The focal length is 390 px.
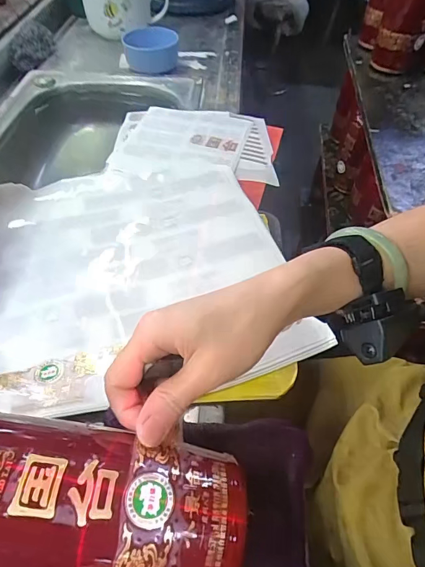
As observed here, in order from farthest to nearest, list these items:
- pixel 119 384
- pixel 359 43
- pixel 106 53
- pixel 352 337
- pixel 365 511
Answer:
pixel 106 53, pixel 359 43, pixel 365 511, pixel 352 337, pixel 119 384

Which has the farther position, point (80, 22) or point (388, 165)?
point (80, 22)

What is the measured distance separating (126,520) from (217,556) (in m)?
0.052

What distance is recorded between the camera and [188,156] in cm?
57.8

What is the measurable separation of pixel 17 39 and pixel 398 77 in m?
0.755

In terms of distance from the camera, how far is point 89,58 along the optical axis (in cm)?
94.4

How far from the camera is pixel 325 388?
489mm

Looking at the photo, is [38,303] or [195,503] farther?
[38,303]

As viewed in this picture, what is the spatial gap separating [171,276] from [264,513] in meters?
0.247

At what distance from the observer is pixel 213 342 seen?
0.235m

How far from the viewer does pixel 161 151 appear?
0.583 metres

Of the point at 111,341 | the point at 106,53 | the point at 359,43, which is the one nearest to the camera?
the point at 111,341

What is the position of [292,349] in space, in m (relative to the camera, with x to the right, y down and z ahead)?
(0.077, 0.063, 0.374)

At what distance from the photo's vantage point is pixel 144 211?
49.2 centimetres

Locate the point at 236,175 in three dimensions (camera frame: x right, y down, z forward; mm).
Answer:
(35, -154, 558)

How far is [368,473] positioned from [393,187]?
36.7 centimetres

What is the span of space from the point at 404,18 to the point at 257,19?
5.137 feet

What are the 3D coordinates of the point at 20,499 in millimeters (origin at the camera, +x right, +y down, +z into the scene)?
(-92, 103, 186)

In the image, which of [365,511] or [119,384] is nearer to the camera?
[119,384]

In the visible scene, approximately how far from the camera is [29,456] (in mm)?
198

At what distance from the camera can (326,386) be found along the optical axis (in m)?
0.488

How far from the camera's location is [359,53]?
804 millimetres

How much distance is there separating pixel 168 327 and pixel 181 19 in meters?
1.070
